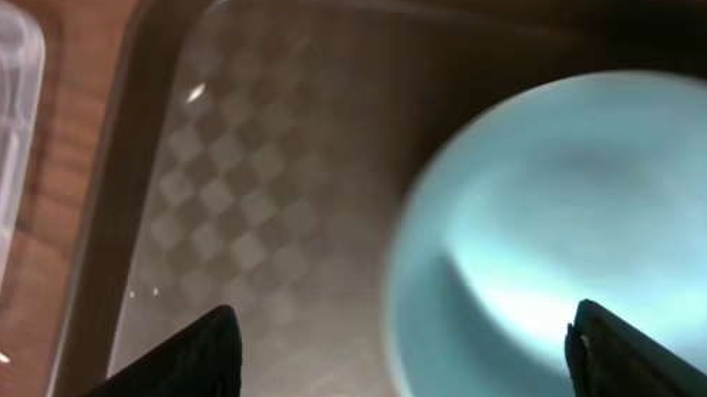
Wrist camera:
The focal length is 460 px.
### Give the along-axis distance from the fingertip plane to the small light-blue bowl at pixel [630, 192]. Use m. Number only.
0.075

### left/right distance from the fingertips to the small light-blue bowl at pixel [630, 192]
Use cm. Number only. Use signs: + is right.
+8.3

